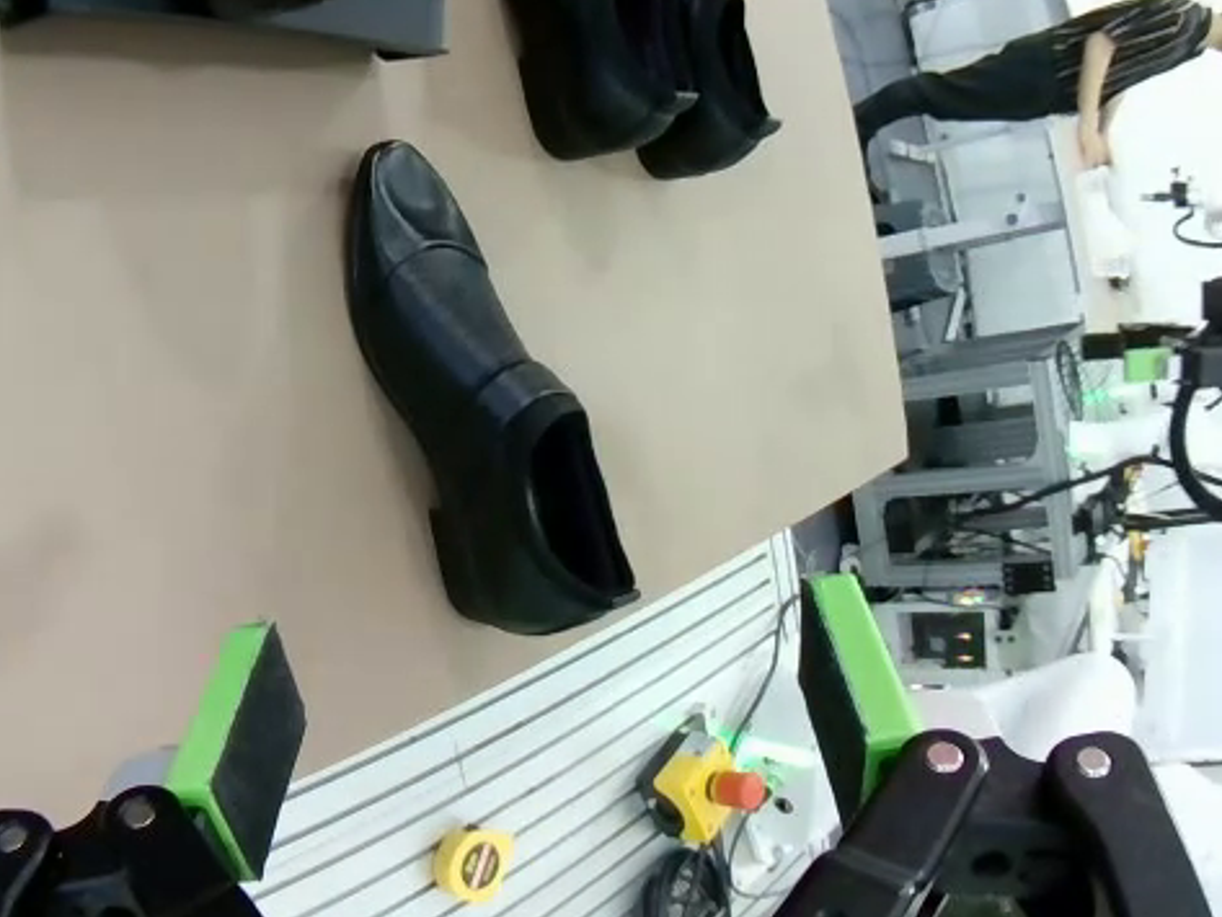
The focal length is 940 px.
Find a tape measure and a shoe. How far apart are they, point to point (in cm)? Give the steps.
Tape measure: at (468, 866), depth ≈ 64.7 cm
Shoe: at (533, 561), depth ≈ 45.1 cm
Difference across the image ≈ 29.3 cm
Depth difference = 64.7 - 45.1 = 19.6 cm
Straight-line distance = √(difference across the image² + depth difference²) = √(29.3² + 19.6²) = 35.3 cm
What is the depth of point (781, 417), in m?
0.802
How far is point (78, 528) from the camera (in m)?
0.370
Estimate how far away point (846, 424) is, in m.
0.892
